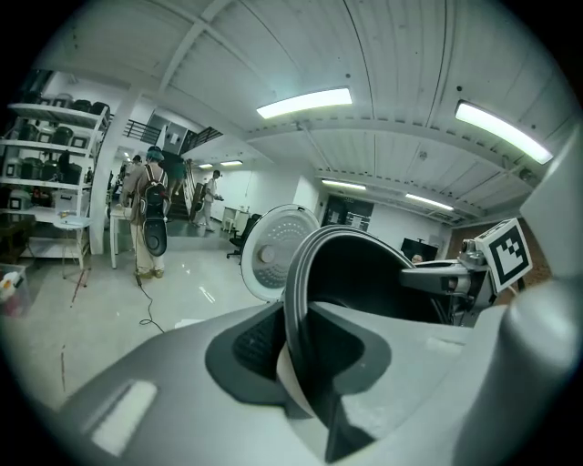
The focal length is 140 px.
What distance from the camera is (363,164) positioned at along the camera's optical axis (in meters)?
2.770

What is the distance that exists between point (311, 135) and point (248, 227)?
2.399 meters

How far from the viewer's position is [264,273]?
1.077ft

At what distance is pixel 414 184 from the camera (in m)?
2.562

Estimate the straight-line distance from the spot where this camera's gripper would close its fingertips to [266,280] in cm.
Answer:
24.7

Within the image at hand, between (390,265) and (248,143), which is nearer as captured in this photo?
(390,265)

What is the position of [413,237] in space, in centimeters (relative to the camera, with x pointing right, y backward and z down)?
(403.9, -376.9, 7.3)

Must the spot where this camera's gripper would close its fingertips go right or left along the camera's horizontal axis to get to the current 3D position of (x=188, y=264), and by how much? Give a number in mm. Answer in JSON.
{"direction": "left", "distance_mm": 1769}

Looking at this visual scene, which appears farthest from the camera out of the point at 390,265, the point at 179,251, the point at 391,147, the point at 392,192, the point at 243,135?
the point at 392,192

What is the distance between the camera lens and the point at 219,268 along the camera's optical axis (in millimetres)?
2220

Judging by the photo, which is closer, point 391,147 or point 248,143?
point 391,147

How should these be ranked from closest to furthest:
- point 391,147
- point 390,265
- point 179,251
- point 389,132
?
1. point 390,265
2. point 389,132
3. point 391,147
4. point 179,251

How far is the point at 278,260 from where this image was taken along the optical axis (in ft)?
1.146

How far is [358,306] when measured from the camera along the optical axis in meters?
0.161

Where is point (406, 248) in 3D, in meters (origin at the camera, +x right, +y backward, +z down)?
(3.703, -3.729, 0.427)

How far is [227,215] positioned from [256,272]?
14.201 ft

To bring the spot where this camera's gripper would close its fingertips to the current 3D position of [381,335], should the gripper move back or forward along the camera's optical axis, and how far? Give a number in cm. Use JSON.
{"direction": "back", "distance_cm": 5.0}

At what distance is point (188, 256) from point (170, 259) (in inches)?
14.29

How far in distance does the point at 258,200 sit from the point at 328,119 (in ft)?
9.441

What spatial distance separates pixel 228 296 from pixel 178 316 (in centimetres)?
69.3

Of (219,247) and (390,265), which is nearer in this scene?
(390,265)

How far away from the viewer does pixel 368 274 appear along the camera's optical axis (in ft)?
0.547

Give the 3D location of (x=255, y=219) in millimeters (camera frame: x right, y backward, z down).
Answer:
(-887, -3197, -360)

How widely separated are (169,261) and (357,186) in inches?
164.31

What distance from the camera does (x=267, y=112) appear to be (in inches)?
55.29

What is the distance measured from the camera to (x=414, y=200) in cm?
321.1

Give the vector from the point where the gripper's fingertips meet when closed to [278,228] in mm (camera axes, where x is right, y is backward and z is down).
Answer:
(-43, -217, -68)
